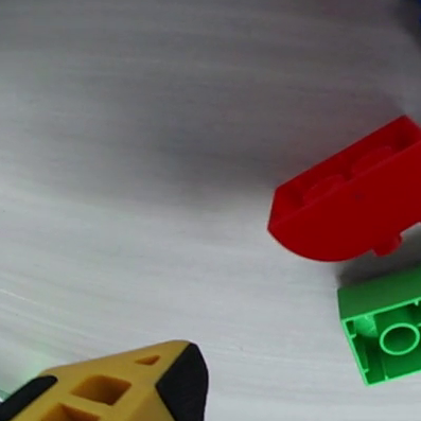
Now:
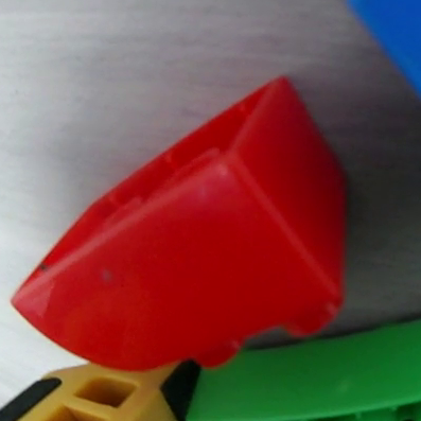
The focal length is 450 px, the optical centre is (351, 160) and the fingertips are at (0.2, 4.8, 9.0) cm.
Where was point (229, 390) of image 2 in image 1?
[369, 291]
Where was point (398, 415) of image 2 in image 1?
out of view
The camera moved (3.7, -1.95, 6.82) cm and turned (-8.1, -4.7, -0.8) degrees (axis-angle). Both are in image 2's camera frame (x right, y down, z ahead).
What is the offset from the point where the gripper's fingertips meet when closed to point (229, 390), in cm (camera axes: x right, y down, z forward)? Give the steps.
Match in image 1: (369, 291)
Lens distortion: too large to triangulate
Depth by eye ≈ 7.4 cm
Right of the camera ≈ -2.3 cm
Down from the camera ≈ 4.4 cm
Offset = (right, down, depth) - fingertips = (-2.3, 4.4, 7.4) - (0.2, 4.8, 9.0) = (-2.5, -0.4, -1.6) cm
Between the fingers? maybe
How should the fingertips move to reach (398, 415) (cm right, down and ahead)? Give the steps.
Match in image 1: out of view, so can't triangulate
Depth by eye ≈ 7.5 cm
Right of the camera ≈ 0.9 cm
Down from the camera ≈ 4.9 cm
Offset = (right, down, depth) - fingertips = (0.9, 4.9, 7.5) - (0.2, 4.8, 9.0) = (0.7, 0.1, -1.5) cm
Between the fingers? yes
